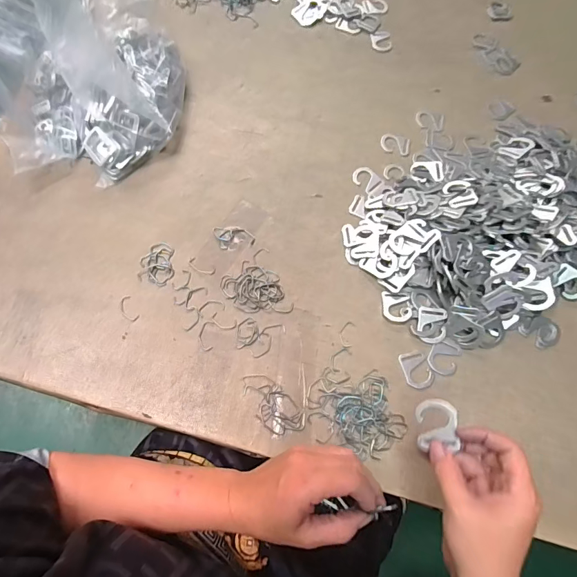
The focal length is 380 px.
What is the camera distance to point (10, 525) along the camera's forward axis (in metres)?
0.212

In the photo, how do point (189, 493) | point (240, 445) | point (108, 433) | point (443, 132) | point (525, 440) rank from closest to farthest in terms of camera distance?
point (189, 493)
point (240, 445)
point (525, 440)
point (443, 132)
point (108, 433)

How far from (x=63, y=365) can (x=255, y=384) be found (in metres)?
0.231

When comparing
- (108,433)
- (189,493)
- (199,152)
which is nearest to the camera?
(189,493)

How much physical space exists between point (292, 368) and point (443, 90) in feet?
1.750

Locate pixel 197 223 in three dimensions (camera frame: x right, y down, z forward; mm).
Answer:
(-130, -89, 525)

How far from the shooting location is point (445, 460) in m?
0.340

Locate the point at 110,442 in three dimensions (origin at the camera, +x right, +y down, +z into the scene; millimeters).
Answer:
(-557, 478, 1113)

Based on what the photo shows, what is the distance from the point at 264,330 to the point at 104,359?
198 mm

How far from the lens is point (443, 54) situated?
72.0 centimetres

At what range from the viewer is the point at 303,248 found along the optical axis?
0.530m

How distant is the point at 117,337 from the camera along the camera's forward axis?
447 millimetres

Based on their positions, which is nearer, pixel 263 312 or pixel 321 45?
pixel 263 312

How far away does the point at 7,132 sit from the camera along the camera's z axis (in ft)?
1.547

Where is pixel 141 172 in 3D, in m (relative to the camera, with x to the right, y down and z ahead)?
(-0.218, -0.169, 0.544)

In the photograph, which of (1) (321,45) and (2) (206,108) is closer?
(2) (206,108)

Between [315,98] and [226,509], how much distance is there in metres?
0.596

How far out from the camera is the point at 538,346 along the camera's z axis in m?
0.523

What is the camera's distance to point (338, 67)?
671 mm

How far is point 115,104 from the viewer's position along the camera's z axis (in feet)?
1.683

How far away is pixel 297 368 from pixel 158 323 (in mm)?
180

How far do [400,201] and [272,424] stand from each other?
0.339m

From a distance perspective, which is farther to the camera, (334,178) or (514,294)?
(334,178)
